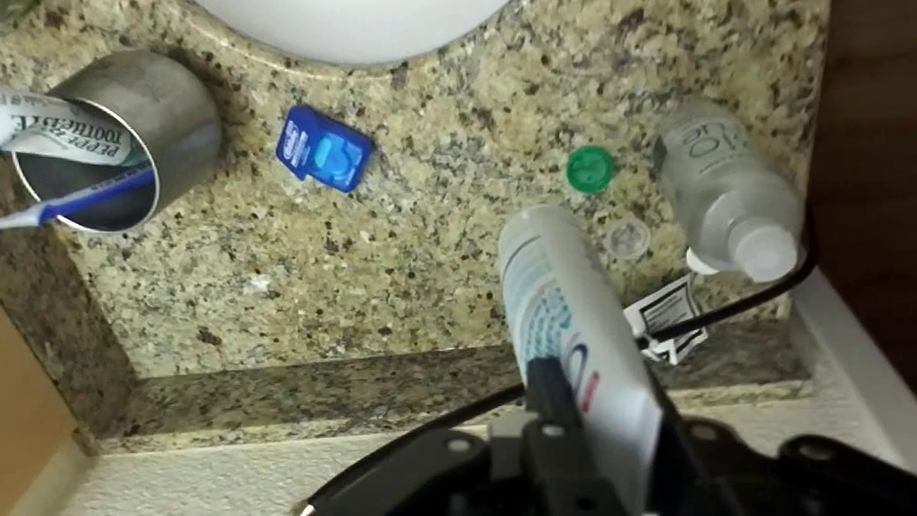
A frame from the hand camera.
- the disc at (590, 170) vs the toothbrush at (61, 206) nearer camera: toothbrush
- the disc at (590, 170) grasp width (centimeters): 3.3
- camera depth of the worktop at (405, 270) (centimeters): 51.6
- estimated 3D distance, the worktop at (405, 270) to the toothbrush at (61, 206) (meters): 0.229
